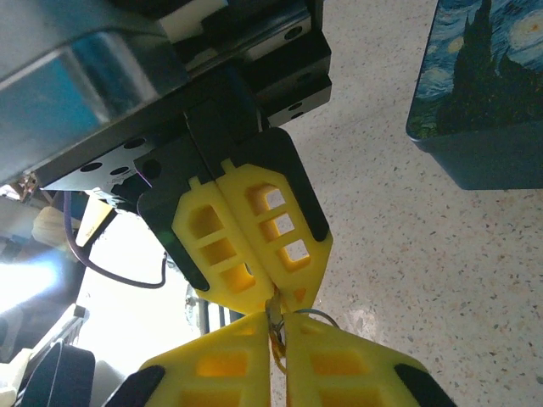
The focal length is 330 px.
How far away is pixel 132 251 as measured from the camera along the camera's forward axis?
28.22 inches

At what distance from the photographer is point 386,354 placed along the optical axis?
6.7cm

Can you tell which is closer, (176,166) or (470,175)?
(176,166)

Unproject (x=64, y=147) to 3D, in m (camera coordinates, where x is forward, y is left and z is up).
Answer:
(0.042, 0.027, 0.008)

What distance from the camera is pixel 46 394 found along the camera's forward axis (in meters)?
0.57

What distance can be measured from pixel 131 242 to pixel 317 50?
73.8 cm

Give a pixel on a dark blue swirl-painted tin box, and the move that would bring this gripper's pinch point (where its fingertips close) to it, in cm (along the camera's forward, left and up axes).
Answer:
[484,93], offset (8.4, -11.2, 9.6)

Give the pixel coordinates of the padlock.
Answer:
(276, 332)

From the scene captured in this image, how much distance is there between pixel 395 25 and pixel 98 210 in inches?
37.01

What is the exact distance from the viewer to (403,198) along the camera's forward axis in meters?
0.28

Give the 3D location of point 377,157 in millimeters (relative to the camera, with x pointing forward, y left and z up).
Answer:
(316, -99, 47)

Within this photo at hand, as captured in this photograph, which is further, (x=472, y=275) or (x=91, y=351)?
(x=91, y=351)

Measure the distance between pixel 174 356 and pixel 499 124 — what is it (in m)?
0.18

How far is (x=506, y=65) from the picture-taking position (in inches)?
6.85

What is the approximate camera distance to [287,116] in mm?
145

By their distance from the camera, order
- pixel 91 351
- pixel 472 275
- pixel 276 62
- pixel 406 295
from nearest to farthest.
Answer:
pixel 276 62 → pixel 472 275 → pixel 406 295 → pixel 91 351

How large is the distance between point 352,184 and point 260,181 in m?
0.24

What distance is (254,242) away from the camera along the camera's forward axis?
106 millimetres

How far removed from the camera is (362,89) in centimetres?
37.4
